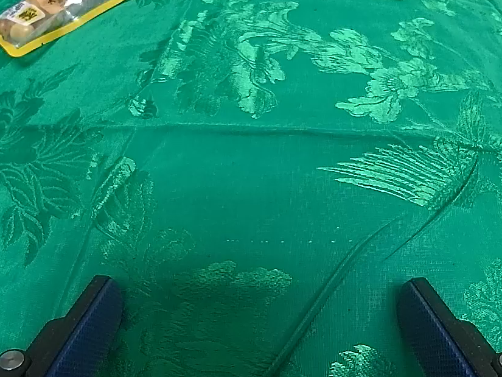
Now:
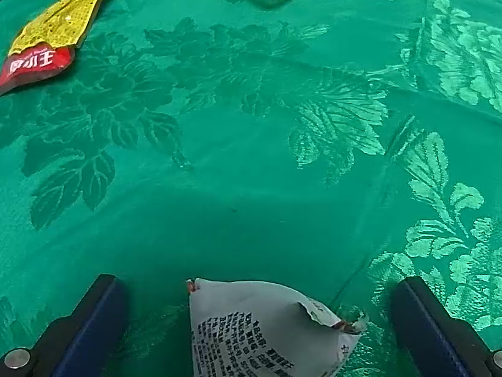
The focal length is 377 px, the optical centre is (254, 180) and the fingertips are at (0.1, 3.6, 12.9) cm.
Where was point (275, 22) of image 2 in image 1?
[25, 82]
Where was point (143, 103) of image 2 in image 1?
out of view
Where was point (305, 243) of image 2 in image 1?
[4, 327]
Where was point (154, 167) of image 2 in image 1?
out of view
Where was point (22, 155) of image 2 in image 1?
out of view
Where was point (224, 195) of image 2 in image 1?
out of view
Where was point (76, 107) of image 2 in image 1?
out of view
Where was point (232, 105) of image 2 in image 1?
out of view
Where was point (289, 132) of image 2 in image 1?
[4, 211]
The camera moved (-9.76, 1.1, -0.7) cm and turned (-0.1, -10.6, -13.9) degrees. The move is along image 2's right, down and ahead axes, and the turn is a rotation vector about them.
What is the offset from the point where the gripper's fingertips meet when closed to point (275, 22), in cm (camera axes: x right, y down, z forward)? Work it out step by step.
Same point in image 1: (25, 82)
Lens distortion: too large to triangulate
Depth ≈ 22.1 cm
Right of the camera ≈ 1.3 cm
Down from the camera ≈ -9.9 cm
Offset = (right, down, depth) - fingertips = (1.3, -9.9, 22.1) - (0.1, 3.6, 12.9) = (1.2, -13.5, 9.2) cm
If I closed now, would that point be between the fingertips? no
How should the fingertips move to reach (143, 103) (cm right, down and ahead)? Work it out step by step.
Same point in image 1: out of view, so can't triangulate
Depth ≈ 17.8 cm
Right of the camera ≈ -5.5 cm
Down from the camera ≈ -3.8 cm
Offset = (right, down, depth) - fingertips = (-5.5, -3.8, 17.8) - (0.1, 3.6, 12.9) = (-5.6, -7.4, 4.9) cm
If I closed now, would that point be between the fingertips? no
